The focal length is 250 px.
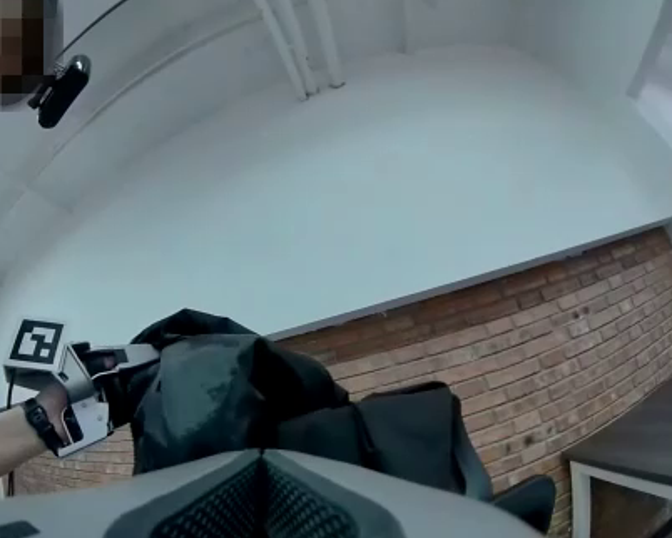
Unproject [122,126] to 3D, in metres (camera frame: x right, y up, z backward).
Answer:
(-1.301, 1.031, -1.225)

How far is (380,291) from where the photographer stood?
0.871 metres

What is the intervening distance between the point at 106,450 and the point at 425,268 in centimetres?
172.4

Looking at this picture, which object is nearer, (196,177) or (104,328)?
(104,328)

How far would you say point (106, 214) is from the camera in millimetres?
1255

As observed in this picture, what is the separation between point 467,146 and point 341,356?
106.3 cm

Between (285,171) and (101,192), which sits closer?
(285,171)

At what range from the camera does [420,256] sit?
2.990 feet

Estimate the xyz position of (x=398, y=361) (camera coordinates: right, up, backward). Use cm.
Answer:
(22.7, -31.2, -85.5)

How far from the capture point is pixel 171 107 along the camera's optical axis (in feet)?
4.309

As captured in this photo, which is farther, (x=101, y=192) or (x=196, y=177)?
(x=101, y=192)

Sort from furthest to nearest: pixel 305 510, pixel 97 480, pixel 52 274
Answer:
pixel 52 274, pixel 97 480, pixel 305 510

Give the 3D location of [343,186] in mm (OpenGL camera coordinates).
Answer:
(38, 343, -1074)

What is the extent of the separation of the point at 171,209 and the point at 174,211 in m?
0.031

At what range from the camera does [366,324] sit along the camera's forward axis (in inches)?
36.35

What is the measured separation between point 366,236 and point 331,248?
13.6 cm

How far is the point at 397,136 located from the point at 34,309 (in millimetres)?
2650

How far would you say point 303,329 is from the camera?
85.9cm

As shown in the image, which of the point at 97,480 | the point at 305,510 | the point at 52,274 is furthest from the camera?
the point at 52,274

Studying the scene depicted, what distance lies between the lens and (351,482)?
0.072 metres

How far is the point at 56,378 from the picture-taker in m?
0.133

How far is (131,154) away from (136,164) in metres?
0.090

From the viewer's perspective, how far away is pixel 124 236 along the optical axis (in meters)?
1.139
